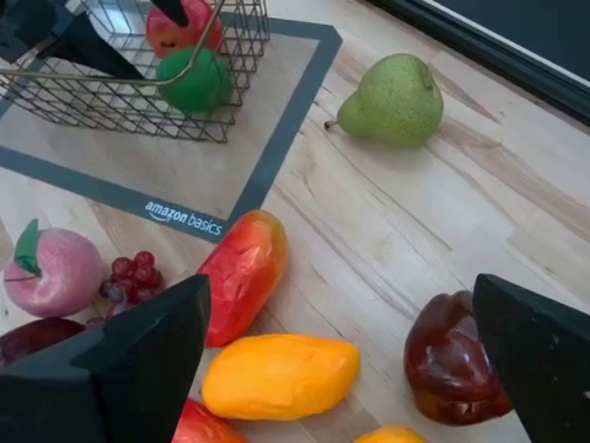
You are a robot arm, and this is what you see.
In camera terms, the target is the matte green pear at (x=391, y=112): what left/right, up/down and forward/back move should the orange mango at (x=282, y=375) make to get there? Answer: Right: 8.8 centimetres, up: 19.7 centimetres, forward: 6.8 centimetres.
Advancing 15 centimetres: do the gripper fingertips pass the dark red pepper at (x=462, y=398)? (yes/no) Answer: Yes.
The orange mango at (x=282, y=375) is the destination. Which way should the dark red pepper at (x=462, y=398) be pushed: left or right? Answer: Left.
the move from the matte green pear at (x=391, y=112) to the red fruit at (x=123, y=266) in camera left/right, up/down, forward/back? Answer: Left: 23.1 centimetres, down: 13.1 centimetres, forward: 0.8 centimetres.
